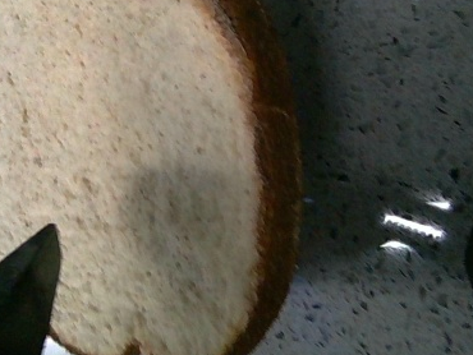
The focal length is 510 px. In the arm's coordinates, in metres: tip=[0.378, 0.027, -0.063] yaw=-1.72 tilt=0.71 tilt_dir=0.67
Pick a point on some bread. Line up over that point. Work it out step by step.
Bread: pixel (122, 105)
Spot straight below the gripper: (251, 238)
Offset right in the picture ≈ -0.036 m
Offset up in the picture ≈ 0.025 m
Picture right, in the arm's axes = (cos(yaw), sin(yaw)) = (cos(-1.72), sin(-1.72)) = (-0.149, -0.989)
Picture up, in the arm's axes = (-sin(yaw), cos(yaw)) = (0.989, -0.149)
Move = offset right · picture right + offset up · picture up = -0.036 · (-0.149, -0.989) + 0.025 · (0.989, -0.149) = (0.030, 0.032) m
New position = tip + move = (0.378, 0.027) + (0.030, 0.032) = (0.408, 0.059) m
Distance to move = √(0.030² + 0.032²) = 0.044 m
Lined up to begin with (within 0.02 m)? 0.044 ≥ 0.02, so no
